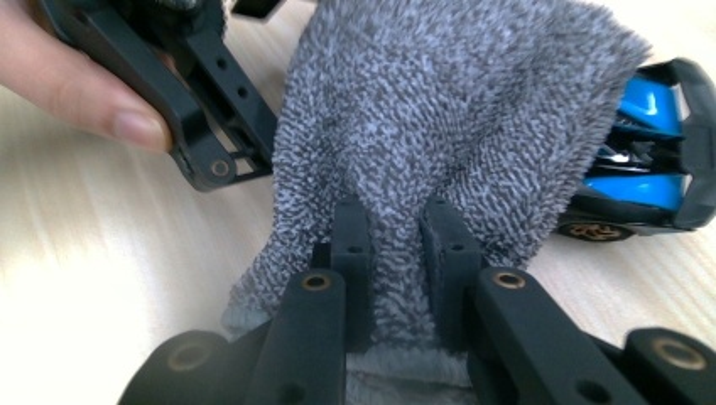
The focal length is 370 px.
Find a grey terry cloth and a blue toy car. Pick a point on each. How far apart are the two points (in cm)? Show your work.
Grey terry cloth: pixel (453, 95), depth: about 10.6 cm
Blue toy car: pixel (645, 194), depth: about 12.5 cm
Gap across the image: about 7.7 cm
Depth gap = 12.5 - 10.6 = 1.9 cm
Total distance = sqrt(gap across the image^2 + depth gap^2) = sqrt(7.7^2 + 1.9^2) = 7.9 cm
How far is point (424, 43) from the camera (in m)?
0.12
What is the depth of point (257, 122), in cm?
11.5
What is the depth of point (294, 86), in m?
0.10
